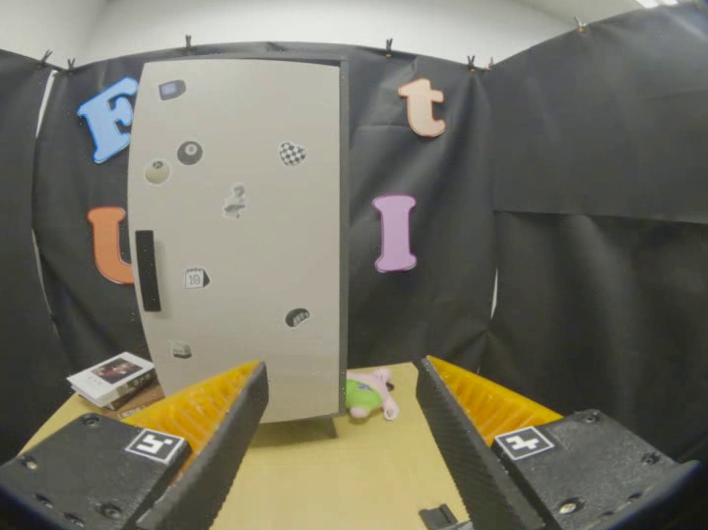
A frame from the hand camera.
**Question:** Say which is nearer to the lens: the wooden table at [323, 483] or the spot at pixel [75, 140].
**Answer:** the wooden table at [323, 483]

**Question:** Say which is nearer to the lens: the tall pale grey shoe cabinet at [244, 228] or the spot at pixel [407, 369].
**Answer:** the tall pale grey shoe cabinet at [244, 228]

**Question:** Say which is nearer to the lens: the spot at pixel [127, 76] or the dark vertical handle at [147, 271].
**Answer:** the dark vertical handle at [147, 271]

